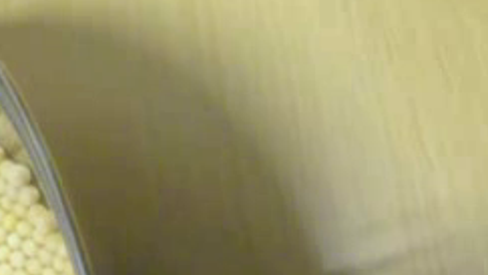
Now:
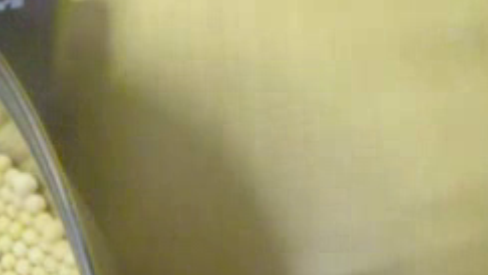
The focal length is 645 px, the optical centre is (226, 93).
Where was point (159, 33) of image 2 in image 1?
out of view
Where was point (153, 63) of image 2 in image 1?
out of view
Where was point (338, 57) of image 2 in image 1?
out of view
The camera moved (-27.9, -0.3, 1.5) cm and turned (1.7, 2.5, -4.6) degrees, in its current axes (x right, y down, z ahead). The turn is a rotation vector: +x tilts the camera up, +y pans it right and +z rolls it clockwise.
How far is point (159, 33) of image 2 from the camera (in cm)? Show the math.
In image 1: out of view, so can't triangulate
Depth by eye ≈ 30.3 cm
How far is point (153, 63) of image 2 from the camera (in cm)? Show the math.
In image 1: out of view, so can't triangulate
Depth by eye ≈ 29.8 cm
